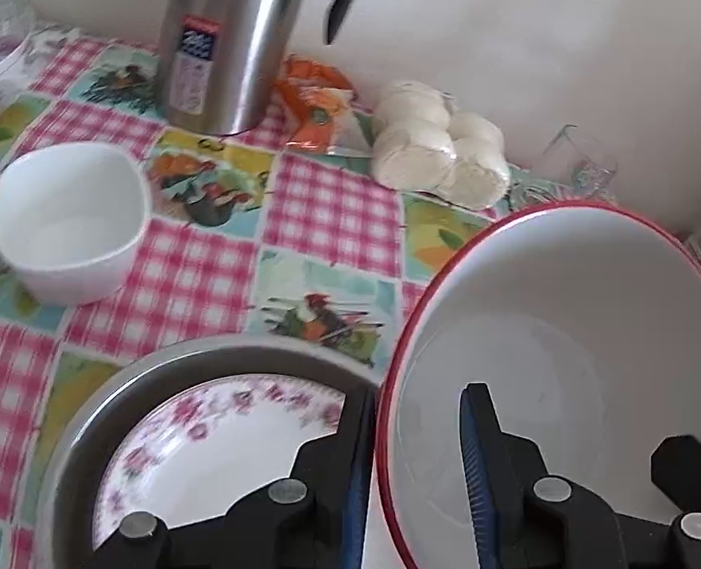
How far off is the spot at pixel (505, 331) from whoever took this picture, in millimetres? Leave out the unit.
157

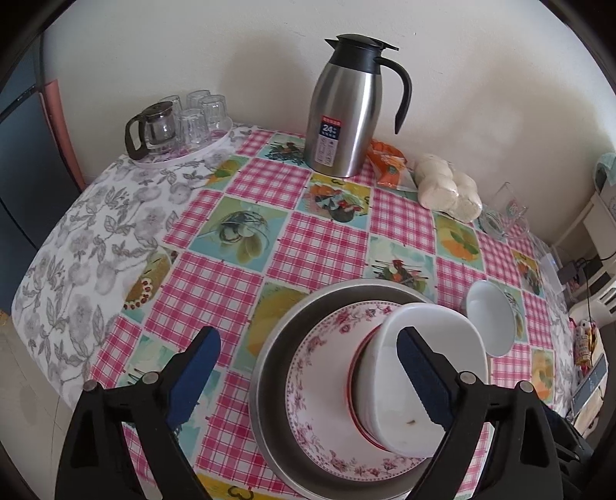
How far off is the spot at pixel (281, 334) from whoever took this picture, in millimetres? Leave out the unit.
196

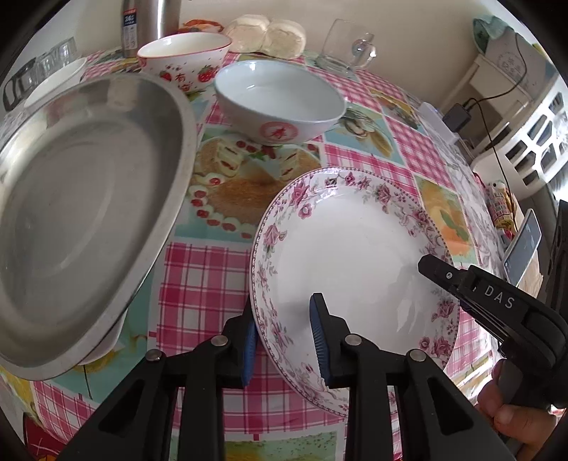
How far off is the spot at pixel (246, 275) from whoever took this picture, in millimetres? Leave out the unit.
135

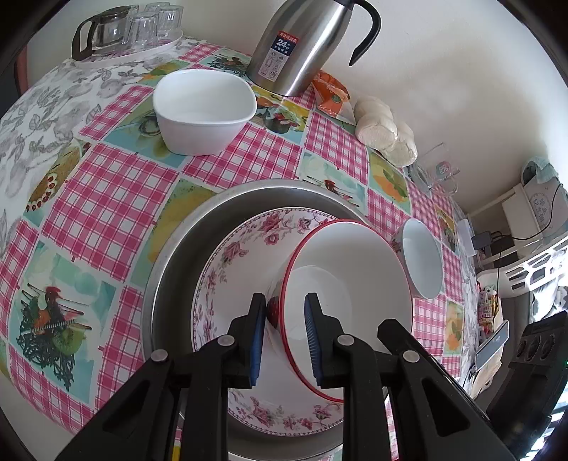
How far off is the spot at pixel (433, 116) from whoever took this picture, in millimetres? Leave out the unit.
399

